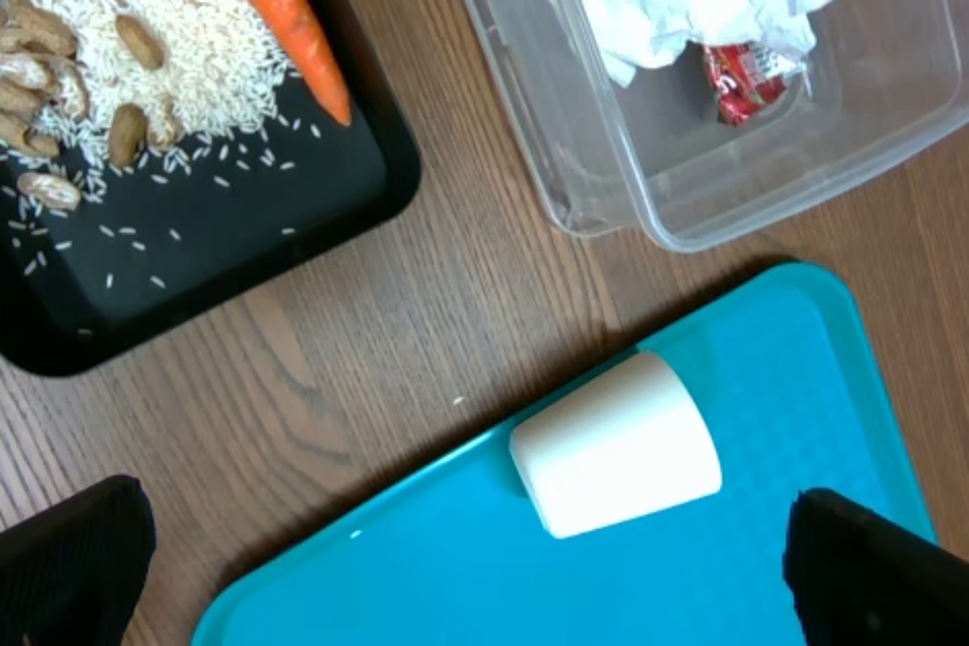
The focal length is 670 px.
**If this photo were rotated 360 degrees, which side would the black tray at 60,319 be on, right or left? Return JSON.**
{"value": "left"}

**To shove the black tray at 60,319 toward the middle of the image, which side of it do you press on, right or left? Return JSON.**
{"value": "left"}

